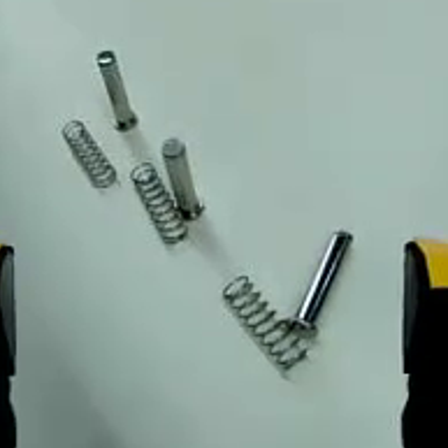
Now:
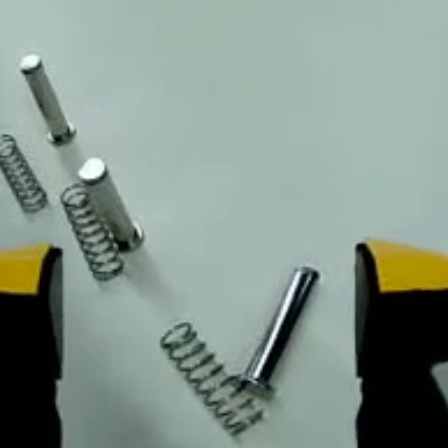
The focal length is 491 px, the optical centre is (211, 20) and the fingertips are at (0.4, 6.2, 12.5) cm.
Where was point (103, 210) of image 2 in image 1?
[174, 183]
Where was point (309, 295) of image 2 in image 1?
[345, 255]
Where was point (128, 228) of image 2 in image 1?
[192, 200]
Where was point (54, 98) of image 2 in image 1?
[122, 87]
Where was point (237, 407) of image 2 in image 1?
[286, 347]
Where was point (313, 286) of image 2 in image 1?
[348, 247]
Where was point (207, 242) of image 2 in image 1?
[259, 213]
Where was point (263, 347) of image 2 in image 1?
[306, 296]
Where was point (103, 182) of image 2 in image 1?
[180, 158]
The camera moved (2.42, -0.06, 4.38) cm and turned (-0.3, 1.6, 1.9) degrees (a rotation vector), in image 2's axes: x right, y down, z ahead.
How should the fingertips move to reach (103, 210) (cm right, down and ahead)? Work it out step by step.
In image 1: (174, 183)
Lens distortion: too large to triangulate
Depth by eye ≈ 19.4 cm
Right of the camera ≈ -4.6 cm
Down from the camera ≈ 8.1 cm
Offset = (right, down, depth) − fingertips = (-4.6, 8.1, 19.4) − (0.4, 6.2, 12.5) = (-5.0, 1.9, 6.9) cm
Between the fingers? no
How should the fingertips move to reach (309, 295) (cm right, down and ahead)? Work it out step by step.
In image 1: (345, 255)
Lens distortion: too large to triangulate
Depth by eye ≈ 18.3 cm
Right of the camera ≈ 4.2 cm
Down from the camera ≈ 11.8 cm
Offset = (right, down, depth) − fingertips = (4.2, 11.8, 18.3) − (0.4, 6.2, 12.5) = (3.8, 5.6, 5.8) cm
Between the fingers? no
